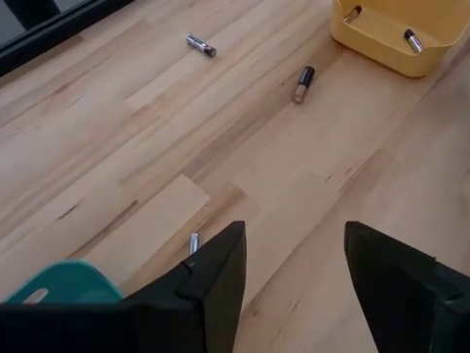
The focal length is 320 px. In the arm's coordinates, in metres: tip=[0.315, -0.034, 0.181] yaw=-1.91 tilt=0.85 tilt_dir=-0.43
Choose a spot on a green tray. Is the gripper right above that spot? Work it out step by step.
Green tray: at (63, 282)
Where the gripper would land: (256, 303)
Gap right in the picture ≈ -0.147 m
Gap up in the picture ≈ 0.008 m
Picture right, in the arm's axes = (cos(yaw), sin(yaw)) = (cos(-1.91), sin(-1.91)) = (-0.333, -0.943)
Picture up, in the arm's axes = (-sin(yaw), cos(yaw)) = (0.943, -0.333)
Move = gap right × picture right + gap up × picture up = -0.147 × (-0.333, -0.943) + 0.008 × (0.943, -0.333) = (0.056, 0.136) m
Goal = tip + move = (0.315, -0.034) + (0.056, 0.136) = (0.371, 0.102) m
Distance to move = √(0.056² + 0.136²) = 0.147 m
Lined up (within 0.02 m)? 0.147 ≥ 0.02, so no
